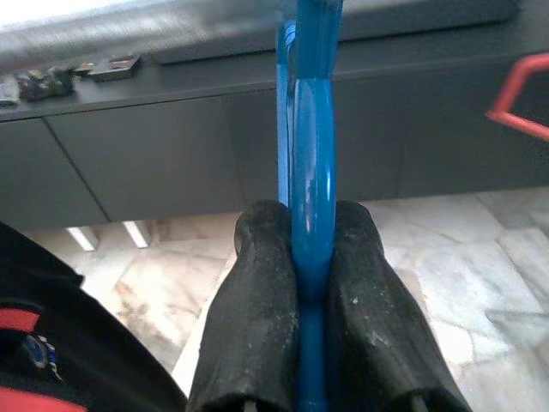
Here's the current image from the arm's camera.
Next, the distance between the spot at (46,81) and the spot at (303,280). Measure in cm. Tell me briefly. Roughly 84.2 cm.
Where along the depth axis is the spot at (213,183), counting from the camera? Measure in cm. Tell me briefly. 80.7 cm.
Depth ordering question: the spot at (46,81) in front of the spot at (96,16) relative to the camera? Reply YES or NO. NO.
